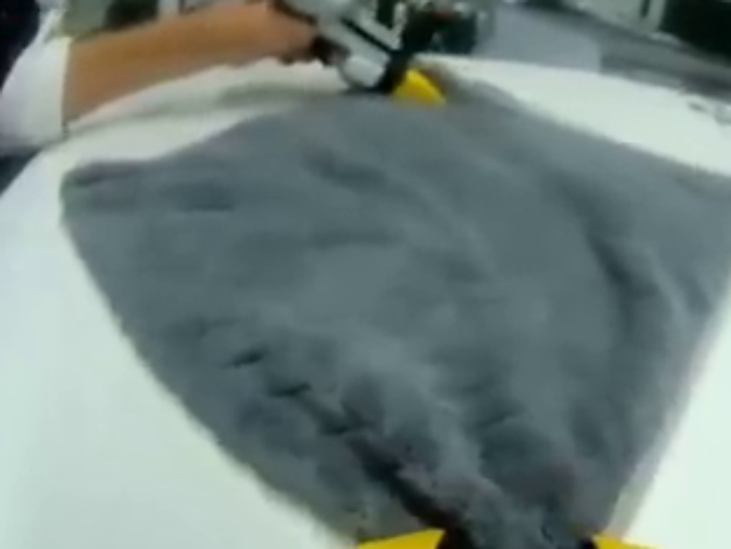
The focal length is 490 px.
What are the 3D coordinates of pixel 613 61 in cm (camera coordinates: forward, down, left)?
(188.8, -99.0, -104.3)

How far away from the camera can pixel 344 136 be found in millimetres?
290

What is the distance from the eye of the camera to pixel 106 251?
8.53 inches

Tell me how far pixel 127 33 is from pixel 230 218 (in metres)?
0.258

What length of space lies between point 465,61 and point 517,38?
207.9 centimetres

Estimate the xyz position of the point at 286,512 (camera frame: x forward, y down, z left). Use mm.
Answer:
(123, 62, 24)

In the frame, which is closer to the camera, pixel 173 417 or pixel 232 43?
pixel 173 417

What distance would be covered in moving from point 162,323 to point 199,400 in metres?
0.040

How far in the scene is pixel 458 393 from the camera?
140 mm

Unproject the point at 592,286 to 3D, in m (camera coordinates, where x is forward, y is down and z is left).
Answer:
(0.184, 0.004, -0.090)

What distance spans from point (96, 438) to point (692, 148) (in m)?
0.549

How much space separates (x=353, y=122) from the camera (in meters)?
0.310

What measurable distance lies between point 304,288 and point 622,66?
7.448 ft

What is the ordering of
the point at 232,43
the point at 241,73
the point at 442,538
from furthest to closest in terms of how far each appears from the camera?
the point at 241,73
the point at 232,43
the point at 442,538

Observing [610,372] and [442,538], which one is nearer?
[442,538]

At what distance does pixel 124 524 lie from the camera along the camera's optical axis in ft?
0.388

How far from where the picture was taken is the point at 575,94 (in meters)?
0.562

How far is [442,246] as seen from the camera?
0.201 meters

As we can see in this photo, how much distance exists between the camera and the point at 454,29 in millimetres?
2877

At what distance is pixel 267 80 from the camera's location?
51.2 centimetres

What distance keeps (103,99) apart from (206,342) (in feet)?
1.074

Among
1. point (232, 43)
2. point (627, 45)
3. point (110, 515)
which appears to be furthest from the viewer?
point (627, 45)

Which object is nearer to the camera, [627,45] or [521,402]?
[521,402]
